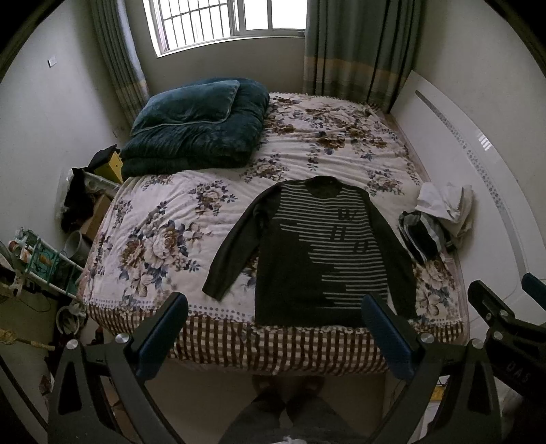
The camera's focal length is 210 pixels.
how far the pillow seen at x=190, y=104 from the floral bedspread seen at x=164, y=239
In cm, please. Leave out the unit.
84.4

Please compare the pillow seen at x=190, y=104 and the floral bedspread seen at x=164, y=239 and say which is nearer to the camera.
floral bedspread

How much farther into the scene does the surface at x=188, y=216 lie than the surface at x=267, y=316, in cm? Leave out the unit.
21.0

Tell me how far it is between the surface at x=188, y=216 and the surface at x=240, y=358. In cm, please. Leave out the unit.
64.7

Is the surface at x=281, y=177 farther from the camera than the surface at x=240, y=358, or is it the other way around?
surface at x=281, y=177

